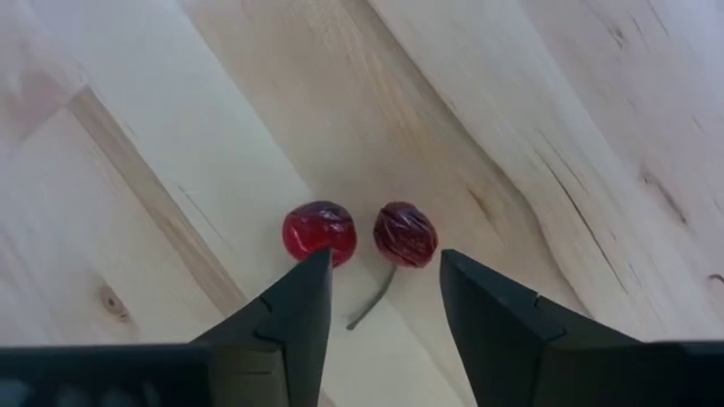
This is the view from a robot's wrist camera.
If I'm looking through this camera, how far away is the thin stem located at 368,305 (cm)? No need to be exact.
13 cm.
